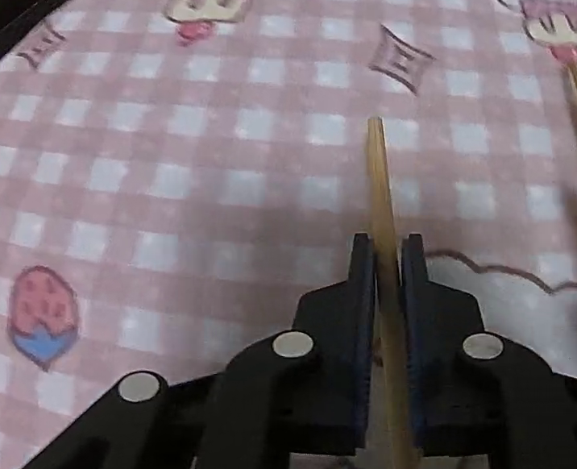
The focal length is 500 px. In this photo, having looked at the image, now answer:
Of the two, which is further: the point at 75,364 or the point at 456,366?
the point at 75,364

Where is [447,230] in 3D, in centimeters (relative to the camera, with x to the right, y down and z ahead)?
(4.7, -0.1, 14.3)

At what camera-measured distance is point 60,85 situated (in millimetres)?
177

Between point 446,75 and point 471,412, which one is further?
point 446,75

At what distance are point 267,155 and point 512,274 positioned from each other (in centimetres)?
8.4

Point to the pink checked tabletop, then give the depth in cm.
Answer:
[142,129], 16.6 cm

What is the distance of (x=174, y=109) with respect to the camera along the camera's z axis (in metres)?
0.168

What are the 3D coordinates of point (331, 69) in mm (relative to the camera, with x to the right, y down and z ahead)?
(15, -59, 171)

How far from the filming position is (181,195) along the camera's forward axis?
6.06 inches

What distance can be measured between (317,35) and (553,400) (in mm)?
156

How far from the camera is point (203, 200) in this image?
6.01 inches

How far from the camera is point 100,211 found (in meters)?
0.153

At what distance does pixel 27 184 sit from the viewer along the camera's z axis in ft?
0.521

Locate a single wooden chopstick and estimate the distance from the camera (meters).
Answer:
(382,184), 0.136 meters

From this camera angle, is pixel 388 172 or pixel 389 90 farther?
pixel 389 90

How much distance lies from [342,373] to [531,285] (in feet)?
0.266

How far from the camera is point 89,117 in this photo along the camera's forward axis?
16.9 cm

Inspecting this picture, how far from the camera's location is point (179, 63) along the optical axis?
177 millimetres

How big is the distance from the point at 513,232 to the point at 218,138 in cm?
9.9
